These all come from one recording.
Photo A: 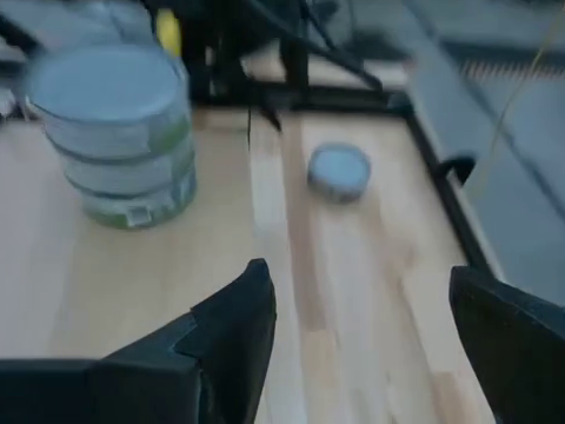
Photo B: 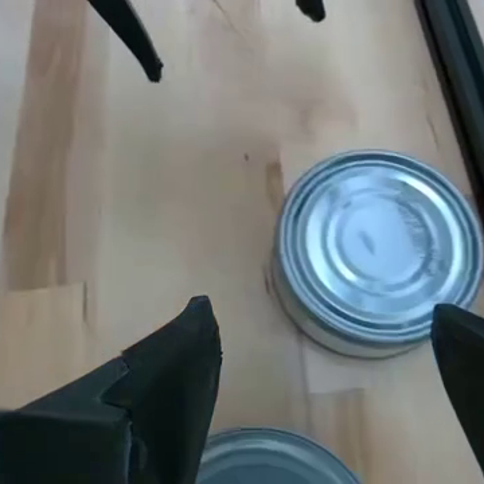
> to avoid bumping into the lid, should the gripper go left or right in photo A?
right
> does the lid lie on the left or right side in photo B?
right
